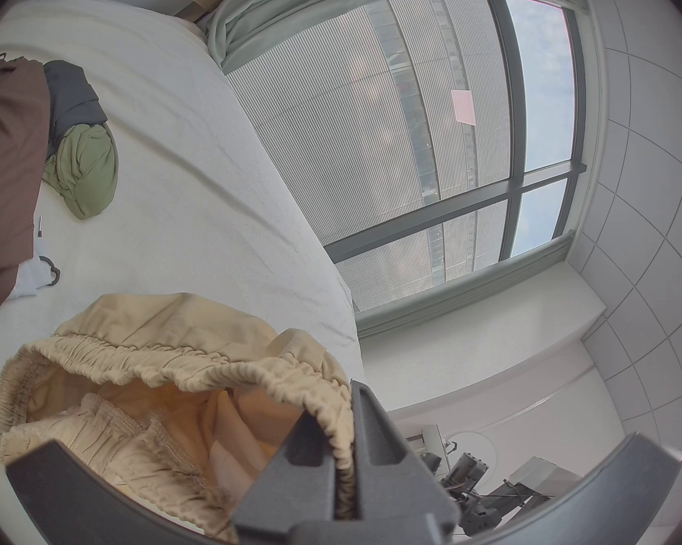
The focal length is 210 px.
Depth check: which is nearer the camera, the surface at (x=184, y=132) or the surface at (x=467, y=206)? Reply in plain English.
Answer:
The closer one is the surface at (x=184, y=132).
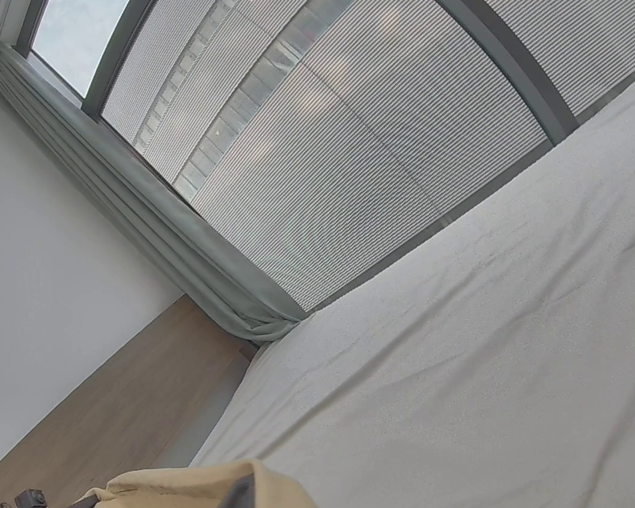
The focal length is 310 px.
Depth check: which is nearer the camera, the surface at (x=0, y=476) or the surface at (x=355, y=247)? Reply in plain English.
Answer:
The closer one is the surface at (x=0, y=476).
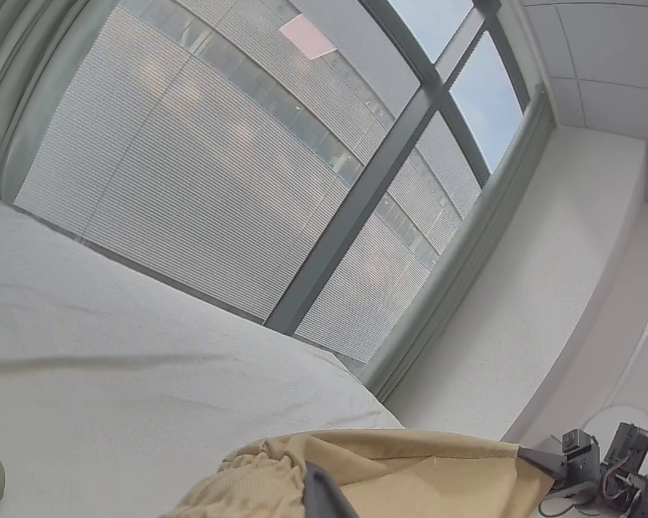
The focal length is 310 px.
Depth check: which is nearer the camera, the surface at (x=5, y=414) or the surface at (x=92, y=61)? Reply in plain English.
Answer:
The closer one is the surface at (x=5, y=414).
